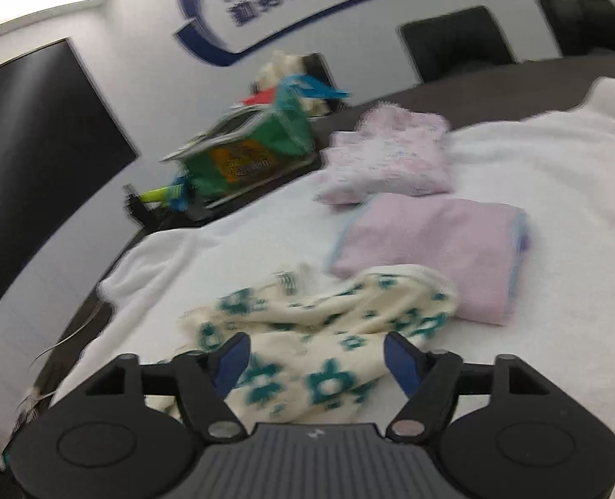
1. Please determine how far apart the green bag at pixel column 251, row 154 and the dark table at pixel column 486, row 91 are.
52.2cm.
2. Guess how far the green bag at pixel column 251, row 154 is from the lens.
59.8cm.
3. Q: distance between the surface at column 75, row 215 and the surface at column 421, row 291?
236.6cm.
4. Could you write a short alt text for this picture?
A robot gripper faces a table spread with a white cloth, with patterned and plain fabrics lying on top.
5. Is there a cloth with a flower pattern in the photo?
Yes, there is a cream cloth with dark green flowers on it.
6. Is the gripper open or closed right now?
The gripper is open, with a wide gap between its two fingers.
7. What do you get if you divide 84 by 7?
84 divided by 7 is 12.
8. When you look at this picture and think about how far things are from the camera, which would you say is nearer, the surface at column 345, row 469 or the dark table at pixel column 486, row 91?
The surface at column 345, row 469.
